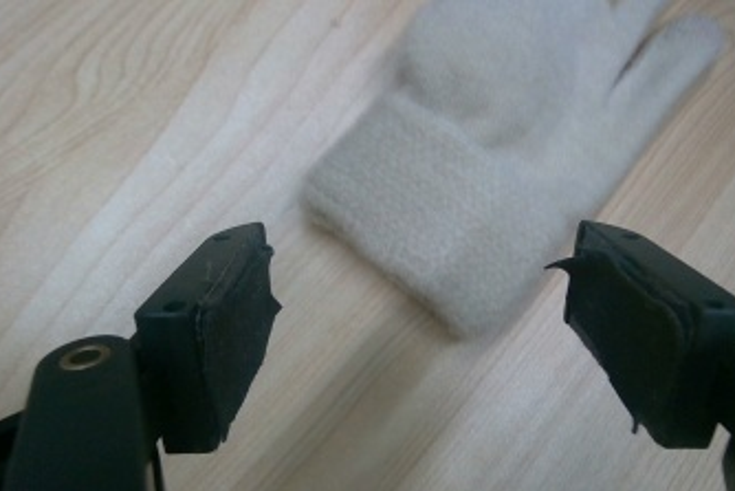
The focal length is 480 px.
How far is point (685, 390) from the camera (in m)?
0.07
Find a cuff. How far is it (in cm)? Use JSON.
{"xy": [474, 188], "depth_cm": 16.0}
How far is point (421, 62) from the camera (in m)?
0.16
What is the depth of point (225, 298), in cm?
7.8
